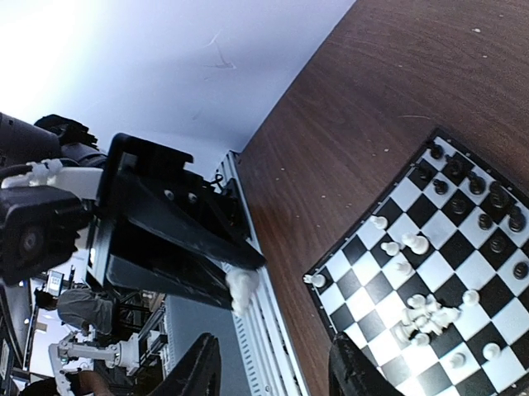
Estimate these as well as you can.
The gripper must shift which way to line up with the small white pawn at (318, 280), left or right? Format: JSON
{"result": "right"}
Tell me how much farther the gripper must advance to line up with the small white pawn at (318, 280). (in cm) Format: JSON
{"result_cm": 22.4}
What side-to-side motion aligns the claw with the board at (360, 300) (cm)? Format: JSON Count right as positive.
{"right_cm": 10.8}
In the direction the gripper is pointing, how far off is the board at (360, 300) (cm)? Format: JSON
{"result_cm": 17.0}
